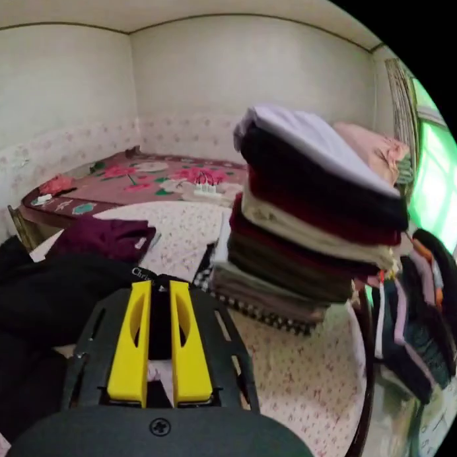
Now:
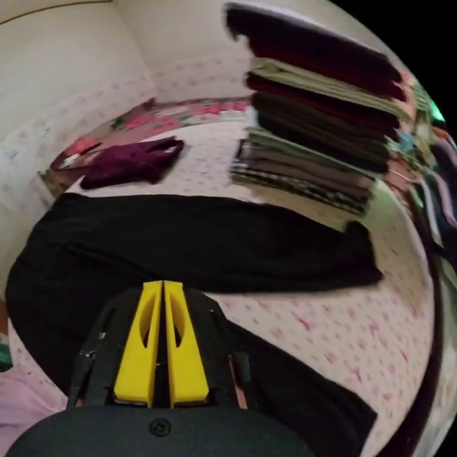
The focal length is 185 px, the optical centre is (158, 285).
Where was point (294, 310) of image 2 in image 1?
hidden
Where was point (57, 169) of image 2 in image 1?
[28, 205]
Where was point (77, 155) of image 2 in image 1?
[50, 196]
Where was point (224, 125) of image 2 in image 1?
[197, 209]
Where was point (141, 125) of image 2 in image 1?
[119, 177]
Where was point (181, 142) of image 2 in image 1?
[152, 231]
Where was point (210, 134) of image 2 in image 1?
[181, 220]
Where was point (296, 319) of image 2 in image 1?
hidden
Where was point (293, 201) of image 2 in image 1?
[244, 326]
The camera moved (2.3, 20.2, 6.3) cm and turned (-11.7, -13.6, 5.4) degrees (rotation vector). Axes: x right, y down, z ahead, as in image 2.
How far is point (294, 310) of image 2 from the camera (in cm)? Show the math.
In image 1: hidden, so can't triangulate
Estimated depth: about 25.7 cm
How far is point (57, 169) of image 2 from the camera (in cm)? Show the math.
In image 1: (28, 205)
Lens distortion: too large to triangulate
Estimated depth: about 163.3 cm
